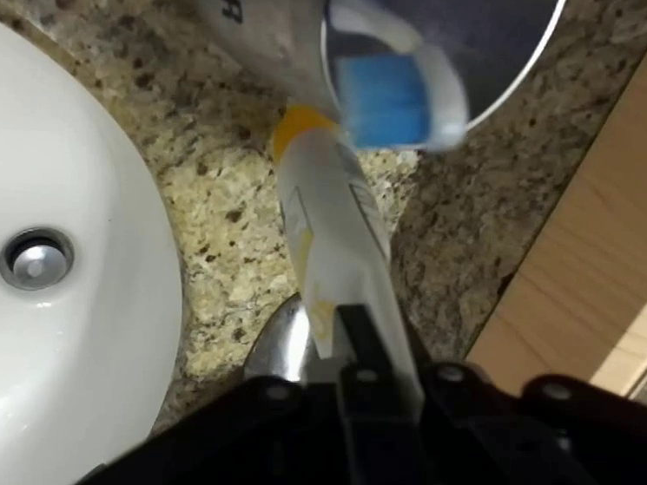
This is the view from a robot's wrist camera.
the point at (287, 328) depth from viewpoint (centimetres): 36.7
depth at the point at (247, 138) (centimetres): 28.8
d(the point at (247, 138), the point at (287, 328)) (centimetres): 12.6
